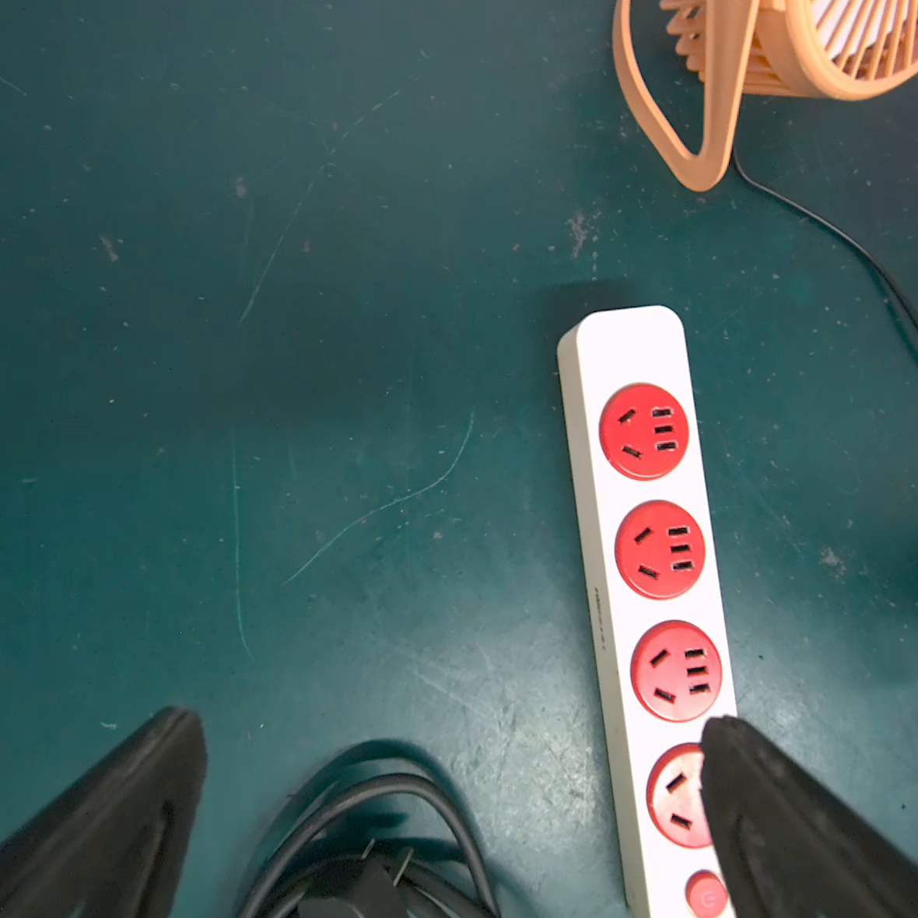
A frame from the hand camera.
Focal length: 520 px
In the pointing direction, the distance still to close between the jaws and the orange desk fan at <764, 44> is 16.3 centimetres.
In the wrist camera view, aligning the jaws with the orange desk fan at <764, 44> takes a move of 11.0 centimetres to the right and 12.4 centimetres up.
